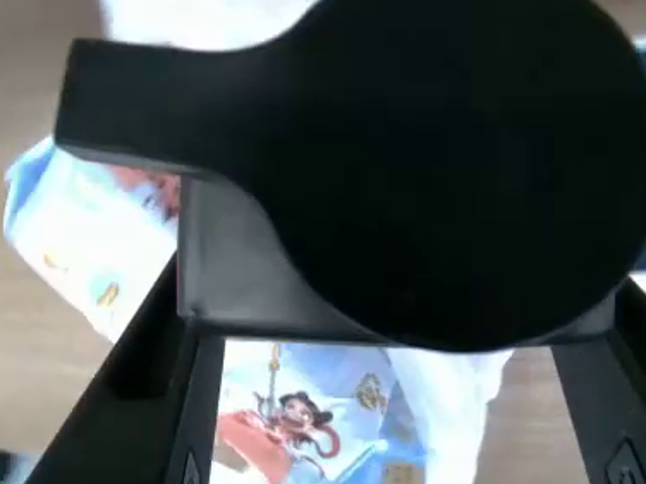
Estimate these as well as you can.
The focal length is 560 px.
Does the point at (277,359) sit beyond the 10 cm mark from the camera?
yes
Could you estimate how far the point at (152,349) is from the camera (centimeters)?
9.0 cm
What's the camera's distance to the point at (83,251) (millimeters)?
269 mm
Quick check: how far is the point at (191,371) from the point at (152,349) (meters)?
0.010 m
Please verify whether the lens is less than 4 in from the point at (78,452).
yes
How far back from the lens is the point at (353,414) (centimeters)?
25.9 cm
